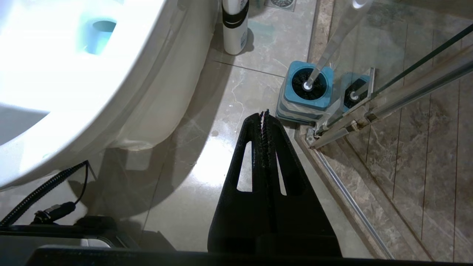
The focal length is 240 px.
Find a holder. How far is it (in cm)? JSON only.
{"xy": [306, 92], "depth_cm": 52.9}
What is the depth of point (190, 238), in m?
0.60
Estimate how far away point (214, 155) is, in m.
0.66
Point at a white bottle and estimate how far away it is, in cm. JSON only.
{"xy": [234, 26], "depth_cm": 59.3}
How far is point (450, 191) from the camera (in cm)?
61.6
